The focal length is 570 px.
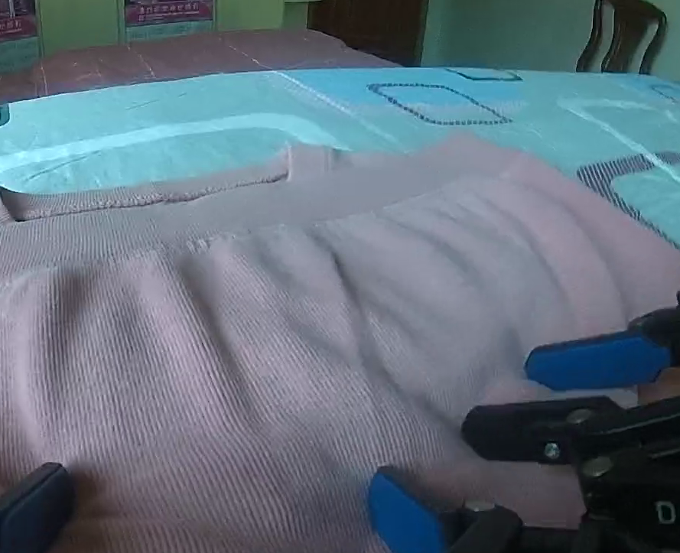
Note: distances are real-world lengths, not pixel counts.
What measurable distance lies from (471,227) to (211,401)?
0.180m

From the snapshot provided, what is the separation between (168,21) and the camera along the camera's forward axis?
2.255 m

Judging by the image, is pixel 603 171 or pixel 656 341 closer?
pixel 656 341

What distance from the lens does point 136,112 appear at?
1.349 ft

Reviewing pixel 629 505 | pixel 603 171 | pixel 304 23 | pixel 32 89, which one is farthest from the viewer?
pixel 304 23

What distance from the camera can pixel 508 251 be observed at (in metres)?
0.281

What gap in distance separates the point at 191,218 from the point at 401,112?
0.262 m

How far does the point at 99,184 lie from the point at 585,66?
110.63 inches

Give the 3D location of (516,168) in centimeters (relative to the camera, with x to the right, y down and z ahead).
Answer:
(11.7, -7.1, 35.9)

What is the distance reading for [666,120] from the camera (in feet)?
2.147

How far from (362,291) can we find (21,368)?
13.1cm

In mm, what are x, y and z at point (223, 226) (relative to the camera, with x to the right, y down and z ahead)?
(-56, -25, 274)

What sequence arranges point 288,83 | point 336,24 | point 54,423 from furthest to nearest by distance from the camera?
point 336,24 > point 288,83 > point 54,423

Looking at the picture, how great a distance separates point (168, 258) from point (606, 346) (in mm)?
170

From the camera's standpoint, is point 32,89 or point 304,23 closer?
point 32,89

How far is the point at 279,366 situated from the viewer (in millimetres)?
182

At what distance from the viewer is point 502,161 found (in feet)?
1.202

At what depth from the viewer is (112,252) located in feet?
0.789

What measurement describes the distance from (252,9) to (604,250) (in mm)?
2506

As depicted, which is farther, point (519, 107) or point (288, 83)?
point (519, 107)

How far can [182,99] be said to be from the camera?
440 mm

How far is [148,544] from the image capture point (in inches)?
4.80

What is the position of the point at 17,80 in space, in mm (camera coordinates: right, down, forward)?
(-944, -633, 1472)
